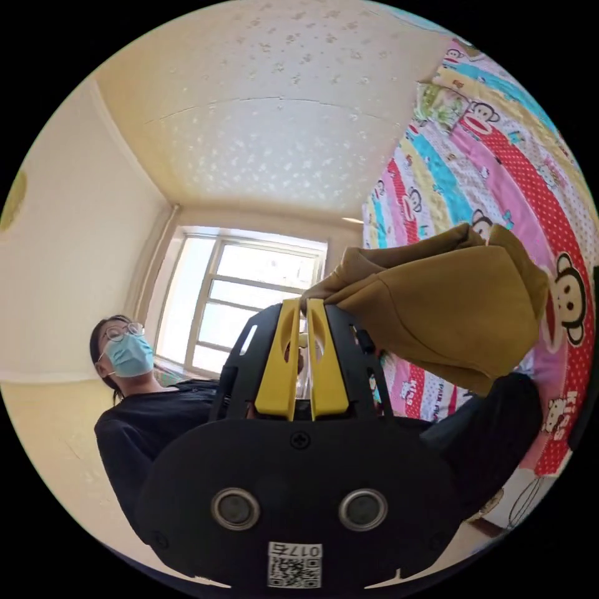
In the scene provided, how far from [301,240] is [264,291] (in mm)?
781

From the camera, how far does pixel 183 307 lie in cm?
204.2

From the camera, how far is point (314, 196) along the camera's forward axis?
1.69 m

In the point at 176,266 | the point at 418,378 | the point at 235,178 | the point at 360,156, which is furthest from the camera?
the point at 176,266

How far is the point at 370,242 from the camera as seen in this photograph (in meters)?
1.38

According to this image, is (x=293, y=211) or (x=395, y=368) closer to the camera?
(x=395, y=368)

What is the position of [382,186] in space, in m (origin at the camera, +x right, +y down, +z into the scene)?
(0.717, -1.027, 1.183)

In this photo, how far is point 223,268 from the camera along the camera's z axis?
2173 mm

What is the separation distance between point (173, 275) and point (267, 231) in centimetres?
146.5

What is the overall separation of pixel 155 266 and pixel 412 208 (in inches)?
107.95

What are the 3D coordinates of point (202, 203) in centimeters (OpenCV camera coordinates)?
(-132.4, -140.3, 193.1)

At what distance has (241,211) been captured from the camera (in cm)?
202.6

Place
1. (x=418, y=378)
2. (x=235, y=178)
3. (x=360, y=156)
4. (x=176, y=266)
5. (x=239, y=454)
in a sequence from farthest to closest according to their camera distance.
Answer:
(x=176, y=266) > (x=235, y=178) > (x=360, y=156) > (x=418, y=378) > (x=239, y=454)

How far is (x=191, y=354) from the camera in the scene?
193.8 centimetres

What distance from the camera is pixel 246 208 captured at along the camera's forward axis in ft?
6.60

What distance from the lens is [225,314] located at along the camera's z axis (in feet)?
6.79

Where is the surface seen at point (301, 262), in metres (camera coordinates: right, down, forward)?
(0.038, -0.571, 2.262)

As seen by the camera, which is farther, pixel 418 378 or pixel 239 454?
pixel 418 378

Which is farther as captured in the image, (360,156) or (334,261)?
(334,261)

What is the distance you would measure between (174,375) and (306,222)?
7.947 ft

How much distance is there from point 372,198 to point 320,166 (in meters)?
0.58

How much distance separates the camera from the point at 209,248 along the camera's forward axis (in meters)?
2.19

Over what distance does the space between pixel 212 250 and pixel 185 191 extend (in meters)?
0.91
